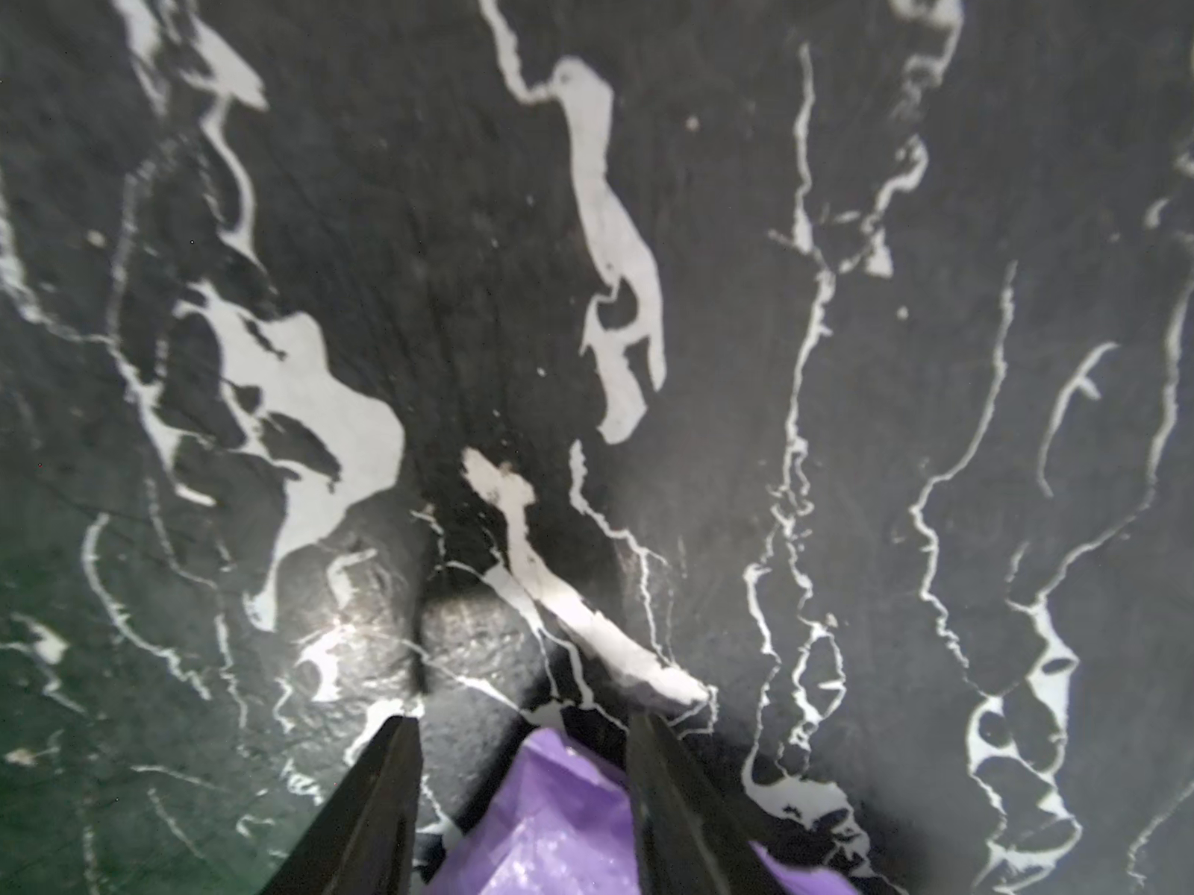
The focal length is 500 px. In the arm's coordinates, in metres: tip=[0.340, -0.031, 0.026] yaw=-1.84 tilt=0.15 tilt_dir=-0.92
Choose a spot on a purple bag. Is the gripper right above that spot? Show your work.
Purple bag: pixel (550, 843)
Spot straight below the gripper: (524, 688)
Offset right in the image: about 0.004 m
Offset up in the image: about -0.021 m
Image right, in the arm's axes = (cos(yaw), sin(yaw)) = (cos(-1.84), sin(-1.84)) = (-0.266, -0.964)
Image up, in the arm's axes = (-sin(yaw), cos(yaw)) = (0.964, -0.266)
Move = offset right * image right + offset up * image up = 0.004 * (-0.266, -0.964) + (-0.021) * (0.964, -0.266) = (-0.021, 0.002) m
New position = tip + move = (0.340, -0.031) + (-0.021, 0.002) = (0.319, -0.029) m
Length of the move = sqrt((-0.021)^2 + 0.002^2) = 0.021 m
Lined up (within 0.02 m)? 0.021 >= 0.02, so no
